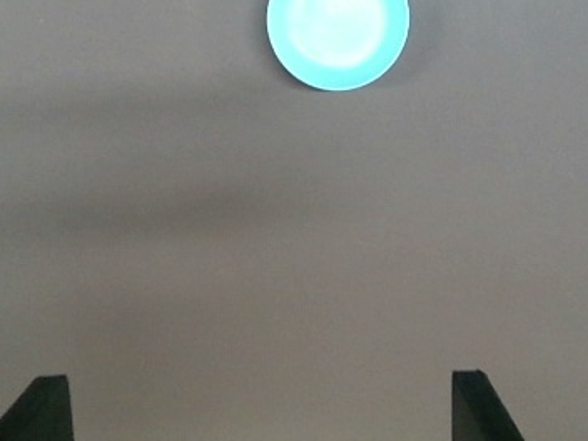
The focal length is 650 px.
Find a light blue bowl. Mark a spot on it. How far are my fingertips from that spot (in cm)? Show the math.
Where the fingertips would meet: at (262, 383), depth ≈ 16.4 cm
Light blue bowl: at (339, 4), depth ≈ 57.4 cm
Ahead = object depth - fingertip depth = 57.4 - 16.4 = 41.0 cm
Right of the fingertips ≈ 4.2 cm
Down from the fingertips ≈ -18.7 cm
Distance = sqrt(ahead^2 + right^2 + down^2) = sqrt(41.0^2 + 4.2^2 + (-18.7)^2) = 45.3 cm
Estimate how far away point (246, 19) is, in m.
0.588
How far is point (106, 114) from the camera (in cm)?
61.2
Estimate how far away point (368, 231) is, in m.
0.631
